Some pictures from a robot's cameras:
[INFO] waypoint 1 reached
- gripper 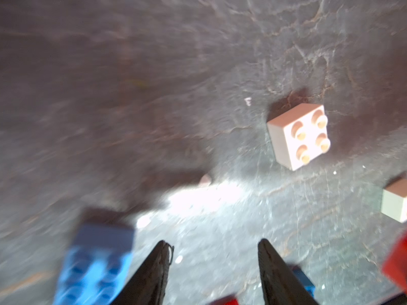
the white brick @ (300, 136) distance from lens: 10.8 centimetres.
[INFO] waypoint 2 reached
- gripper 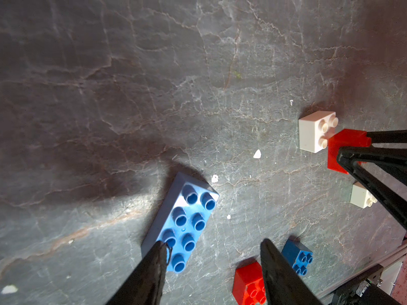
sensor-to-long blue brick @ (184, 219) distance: 12.1 centimetres.
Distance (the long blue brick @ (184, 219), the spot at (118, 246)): 5.3 centimetres.
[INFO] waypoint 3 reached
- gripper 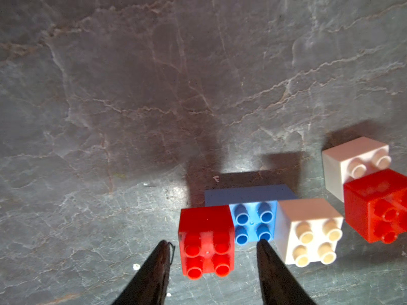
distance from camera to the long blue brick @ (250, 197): 11.8 centimetres.
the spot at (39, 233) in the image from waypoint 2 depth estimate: 10.8 centimetres.
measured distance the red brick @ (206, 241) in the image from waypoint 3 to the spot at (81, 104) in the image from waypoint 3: 10.6 centimetres.
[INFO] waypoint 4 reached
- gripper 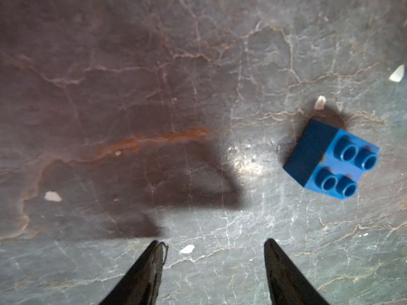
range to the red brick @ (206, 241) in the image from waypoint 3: 9.3 centimetres.
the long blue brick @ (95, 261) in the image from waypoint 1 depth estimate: 9.6 centimetres.
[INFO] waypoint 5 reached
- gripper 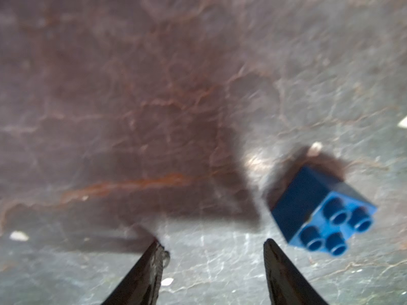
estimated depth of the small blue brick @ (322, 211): 7.0 centimetres.
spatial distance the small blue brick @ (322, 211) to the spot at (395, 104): 5.7 centimetres.
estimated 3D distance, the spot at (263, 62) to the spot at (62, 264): 13.3 centimetres.
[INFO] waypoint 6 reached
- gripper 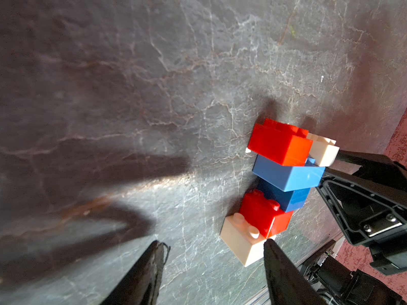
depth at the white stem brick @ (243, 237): 13.0 centimetres.
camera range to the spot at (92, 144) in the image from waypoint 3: 11.7 centimetres.
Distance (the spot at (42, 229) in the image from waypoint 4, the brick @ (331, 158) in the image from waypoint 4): 14.9 centimetres.
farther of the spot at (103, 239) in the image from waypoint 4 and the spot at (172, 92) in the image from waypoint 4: The spot at (103, 239) in the image from waypoint 4.
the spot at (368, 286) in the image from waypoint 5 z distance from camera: 15.4 centimetres.
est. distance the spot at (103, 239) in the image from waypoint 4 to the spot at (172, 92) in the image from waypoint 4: 8.7 centimetres.
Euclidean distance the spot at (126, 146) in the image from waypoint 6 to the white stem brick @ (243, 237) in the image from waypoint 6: 10.3 centimetres.
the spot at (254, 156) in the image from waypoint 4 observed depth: 9.6 centimetres.
